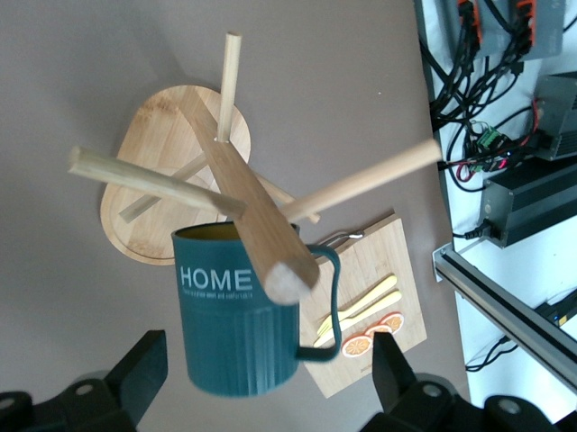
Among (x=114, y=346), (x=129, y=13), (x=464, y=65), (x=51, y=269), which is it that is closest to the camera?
(x=129, y=13)

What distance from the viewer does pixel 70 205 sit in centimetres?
37.2

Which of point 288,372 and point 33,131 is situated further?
point 33,131

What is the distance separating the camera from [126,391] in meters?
0.117

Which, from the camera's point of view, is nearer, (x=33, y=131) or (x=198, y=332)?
(x=198, y=332)

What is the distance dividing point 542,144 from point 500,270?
0.948ft

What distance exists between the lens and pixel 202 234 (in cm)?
20.5

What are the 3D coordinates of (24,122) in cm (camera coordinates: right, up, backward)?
(-24.9, 9.1, -32.4)

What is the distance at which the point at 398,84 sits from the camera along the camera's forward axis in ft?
1.447

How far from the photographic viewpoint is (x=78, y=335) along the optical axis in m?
0.448

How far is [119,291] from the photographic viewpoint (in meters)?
0.439

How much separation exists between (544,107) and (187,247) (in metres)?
0.587

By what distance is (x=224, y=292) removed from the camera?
19.2 cm

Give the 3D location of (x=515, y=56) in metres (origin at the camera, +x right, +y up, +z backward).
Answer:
(0.297, 0.217, -0.459)

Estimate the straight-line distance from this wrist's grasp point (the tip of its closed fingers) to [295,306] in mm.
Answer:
54

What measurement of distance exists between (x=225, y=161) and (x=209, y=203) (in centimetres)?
7.9

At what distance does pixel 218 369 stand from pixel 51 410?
108 millimetres

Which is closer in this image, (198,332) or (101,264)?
(198,332)

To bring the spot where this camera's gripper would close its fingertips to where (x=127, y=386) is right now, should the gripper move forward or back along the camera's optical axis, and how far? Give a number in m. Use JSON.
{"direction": "back", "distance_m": 0.047}

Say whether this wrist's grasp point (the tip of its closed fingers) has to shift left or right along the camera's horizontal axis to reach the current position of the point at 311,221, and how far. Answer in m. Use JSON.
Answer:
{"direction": "right", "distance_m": 0.039}

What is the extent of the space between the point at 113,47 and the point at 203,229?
0.756ft

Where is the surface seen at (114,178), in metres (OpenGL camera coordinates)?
(-0.065, 0.015, -0.128)

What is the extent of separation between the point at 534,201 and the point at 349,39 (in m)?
0.417

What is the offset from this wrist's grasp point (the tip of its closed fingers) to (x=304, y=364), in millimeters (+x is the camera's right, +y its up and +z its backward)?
(34, -204, -472)

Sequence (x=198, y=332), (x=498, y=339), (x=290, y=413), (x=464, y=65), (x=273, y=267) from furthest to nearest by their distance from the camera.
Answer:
(x=498, y=339) > (x=290, y=413) > (x=464, y=65) > (x=198, y=332) > (x=273, y=267)

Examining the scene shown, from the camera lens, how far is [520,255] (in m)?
0.727

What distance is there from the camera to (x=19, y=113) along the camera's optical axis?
12.58 inches
